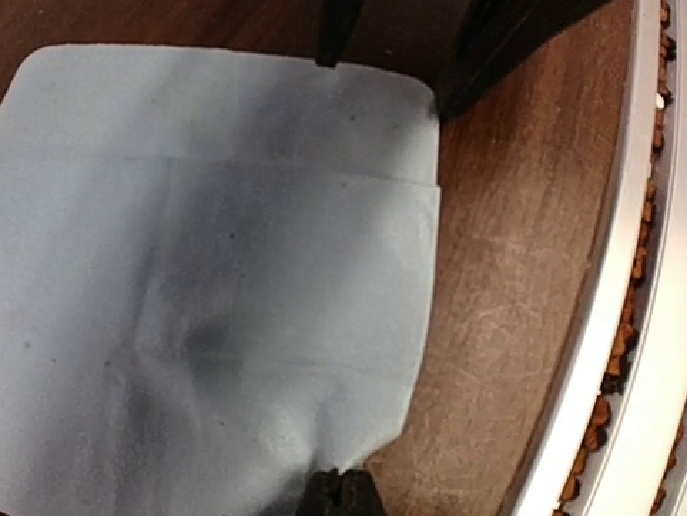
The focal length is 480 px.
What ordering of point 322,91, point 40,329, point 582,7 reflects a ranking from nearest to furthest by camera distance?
point 582,7
point 40,329
point 322,91

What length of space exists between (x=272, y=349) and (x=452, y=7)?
0.12 meters

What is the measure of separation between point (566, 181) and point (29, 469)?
0.525 feet

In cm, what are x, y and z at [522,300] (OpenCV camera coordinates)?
(4.4, 1.0, 11.2)

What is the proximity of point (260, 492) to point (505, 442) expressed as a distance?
5.7cm

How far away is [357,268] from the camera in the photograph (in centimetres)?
11.1

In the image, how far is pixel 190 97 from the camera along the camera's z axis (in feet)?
0.41

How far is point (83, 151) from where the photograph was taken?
0.386 feet

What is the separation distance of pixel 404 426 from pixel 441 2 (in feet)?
0.41

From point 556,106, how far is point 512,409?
88mm

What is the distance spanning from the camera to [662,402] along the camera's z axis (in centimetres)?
10.5

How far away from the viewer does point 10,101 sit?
0.12 metres

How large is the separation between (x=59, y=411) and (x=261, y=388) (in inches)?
2.03

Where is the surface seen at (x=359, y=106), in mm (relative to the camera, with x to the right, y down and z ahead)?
(4, -41, 124)

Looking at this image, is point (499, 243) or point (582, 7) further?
point (499, 243)

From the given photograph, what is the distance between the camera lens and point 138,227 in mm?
112

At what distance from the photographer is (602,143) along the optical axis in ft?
0.41

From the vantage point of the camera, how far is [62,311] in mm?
105

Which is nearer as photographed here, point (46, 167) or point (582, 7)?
point (582, 7)

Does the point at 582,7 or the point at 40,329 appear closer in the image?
the point at 582,7

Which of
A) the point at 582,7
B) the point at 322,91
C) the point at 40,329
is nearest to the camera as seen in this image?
the point at 582,7

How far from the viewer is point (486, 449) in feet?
0.33

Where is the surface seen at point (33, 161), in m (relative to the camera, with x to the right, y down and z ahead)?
(-0.089, -0.027, 0.116)
